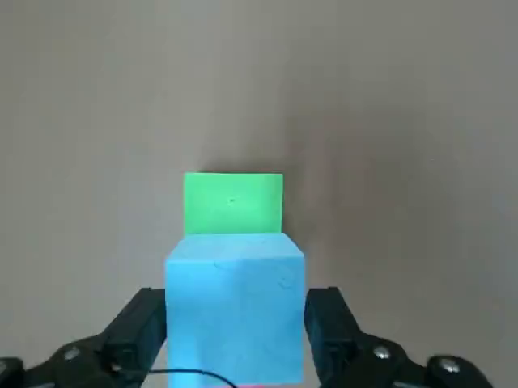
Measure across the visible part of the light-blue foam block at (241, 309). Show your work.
True size ≈ 5.8 cm
Edge pixels: (167, 311), (303, 308)
Size in the image = √((303 − 167)² + (311 − 308)²) = 136 px
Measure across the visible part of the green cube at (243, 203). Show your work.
True size ≈ 6.1 cm
Edge pixels: (184, 203), (282, 203)
Size in the image = 282 − 184 = 98 px
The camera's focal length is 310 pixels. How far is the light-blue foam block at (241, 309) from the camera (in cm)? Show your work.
Distance from the camera = focal length × true size / size in the image = 310 × 5.8 / 136 = 13.2 cm
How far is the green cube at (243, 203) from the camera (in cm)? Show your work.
Distance from the camera = focal length × true size / size in the image = 310 × 6.1 / 98 = 19.3 cm
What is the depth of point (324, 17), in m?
0.246
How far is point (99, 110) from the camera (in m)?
0.246
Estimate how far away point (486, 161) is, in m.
0.254
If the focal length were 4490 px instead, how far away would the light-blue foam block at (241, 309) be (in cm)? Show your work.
Distance from the camera = focal length × true size / size in the image = 4490 × 5.8 / 136 = 191.5 cm
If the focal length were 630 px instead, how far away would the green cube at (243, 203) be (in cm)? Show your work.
Distance from the camera = focal length × true size / size in the image = 630 × 6.1 / 98 = 39.2 cm
